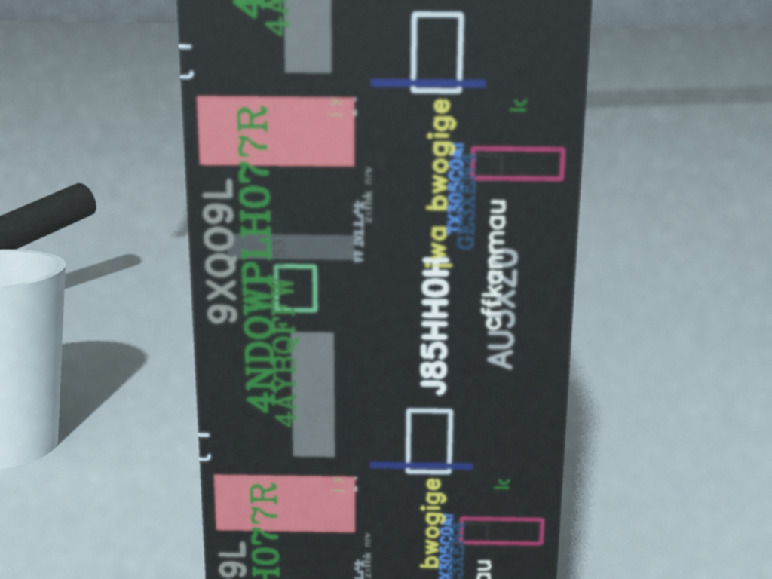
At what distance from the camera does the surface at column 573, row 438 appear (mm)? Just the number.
482

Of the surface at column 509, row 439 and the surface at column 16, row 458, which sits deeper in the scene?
surface at column 16, row 458

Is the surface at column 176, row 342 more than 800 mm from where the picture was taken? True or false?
false

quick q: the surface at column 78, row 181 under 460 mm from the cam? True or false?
false

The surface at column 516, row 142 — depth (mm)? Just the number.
145

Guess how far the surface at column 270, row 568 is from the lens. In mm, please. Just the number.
165

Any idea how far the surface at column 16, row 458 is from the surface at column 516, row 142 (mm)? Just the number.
365

